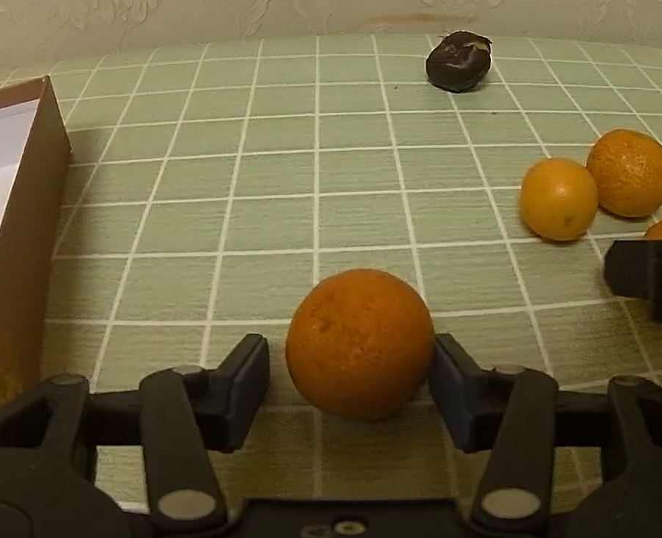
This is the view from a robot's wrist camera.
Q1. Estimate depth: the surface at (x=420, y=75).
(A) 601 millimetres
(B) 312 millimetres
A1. B

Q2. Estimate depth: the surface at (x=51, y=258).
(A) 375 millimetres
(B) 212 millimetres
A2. B

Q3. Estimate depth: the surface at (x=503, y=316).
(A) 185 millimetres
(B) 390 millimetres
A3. A

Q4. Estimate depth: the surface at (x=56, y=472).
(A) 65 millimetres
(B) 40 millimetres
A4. A

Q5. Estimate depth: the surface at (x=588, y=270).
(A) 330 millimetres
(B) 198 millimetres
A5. B

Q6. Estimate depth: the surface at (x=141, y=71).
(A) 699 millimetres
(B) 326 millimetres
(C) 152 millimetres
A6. B

